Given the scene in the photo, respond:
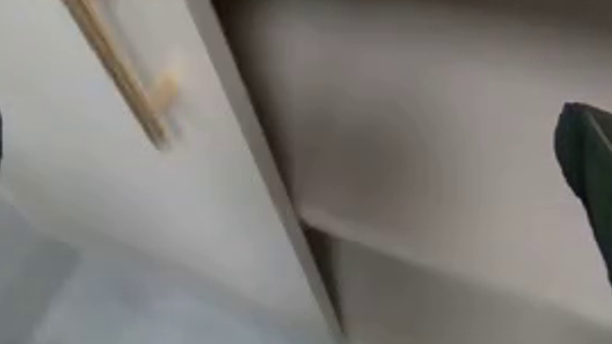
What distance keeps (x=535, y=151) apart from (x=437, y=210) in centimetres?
8.6

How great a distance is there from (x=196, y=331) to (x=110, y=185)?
0.412 meters

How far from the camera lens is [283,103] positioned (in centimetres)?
63.4

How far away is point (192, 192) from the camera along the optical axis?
0.527 metres

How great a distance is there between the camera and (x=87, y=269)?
1.032 meters

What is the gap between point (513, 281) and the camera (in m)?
0.529

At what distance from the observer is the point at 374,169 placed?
23.53 inches

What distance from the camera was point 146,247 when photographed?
2.410ft

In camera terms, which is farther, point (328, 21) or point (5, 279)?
point (5, 279)

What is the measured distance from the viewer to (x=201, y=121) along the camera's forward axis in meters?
0.412

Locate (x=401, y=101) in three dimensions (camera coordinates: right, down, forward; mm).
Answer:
(76, -58, 620)

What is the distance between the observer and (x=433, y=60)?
0.629 metres

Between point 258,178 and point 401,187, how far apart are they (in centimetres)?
16.5

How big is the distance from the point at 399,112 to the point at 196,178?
0.647 ft

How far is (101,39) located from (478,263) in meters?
0.319

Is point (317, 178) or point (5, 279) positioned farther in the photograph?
point (5, 279)

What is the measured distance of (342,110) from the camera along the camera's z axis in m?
0.625

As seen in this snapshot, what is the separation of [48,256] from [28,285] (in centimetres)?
4.6

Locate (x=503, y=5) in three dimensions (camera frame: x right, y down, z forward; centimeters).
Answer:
(16.4, -14.0, 64.3)

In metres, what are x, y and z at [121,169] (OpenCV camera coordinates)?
(-0.141, -0.002, 0.555)
